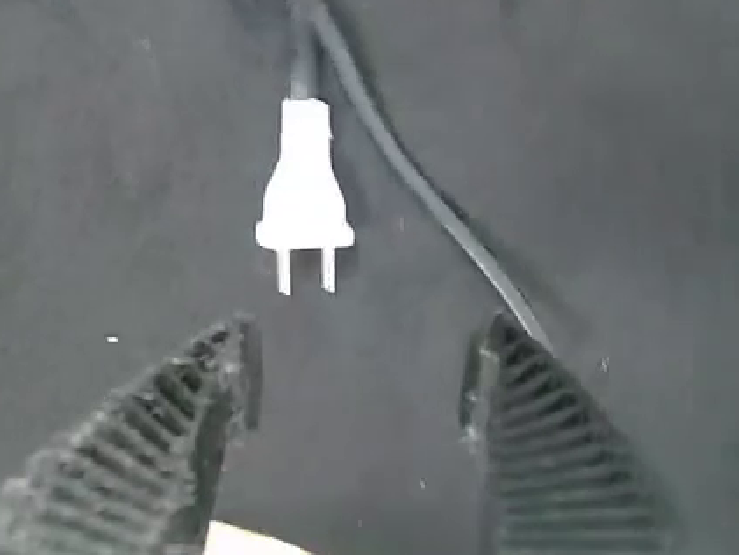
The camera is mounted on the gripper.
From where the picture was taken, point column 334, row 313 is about 23.4 cm away.
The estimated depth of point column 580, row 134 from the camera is 21.8 cm.
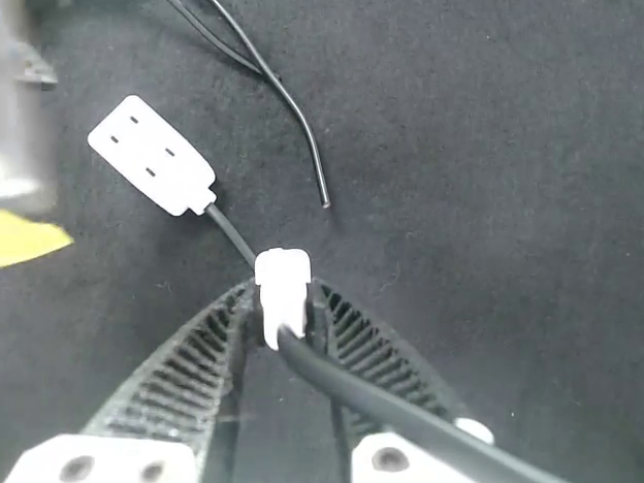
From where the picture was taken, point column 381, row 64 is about 22.8 cm away.
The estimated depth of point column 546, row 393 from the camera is 20.5 cm.
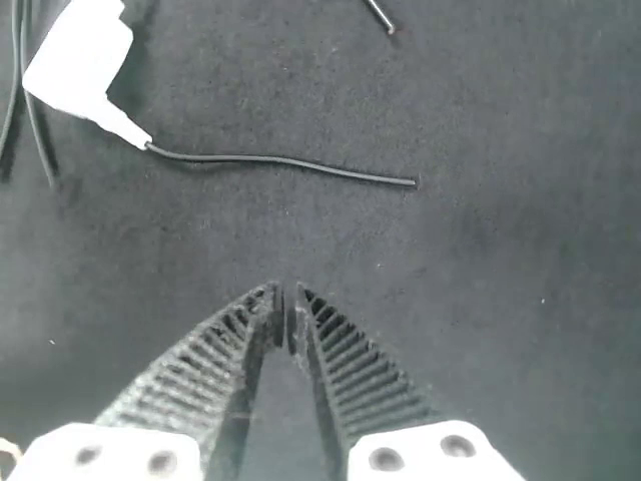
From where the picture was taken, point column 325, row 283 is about 21.7 cm away.
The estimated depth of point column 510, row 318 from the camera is 20.9 cm.
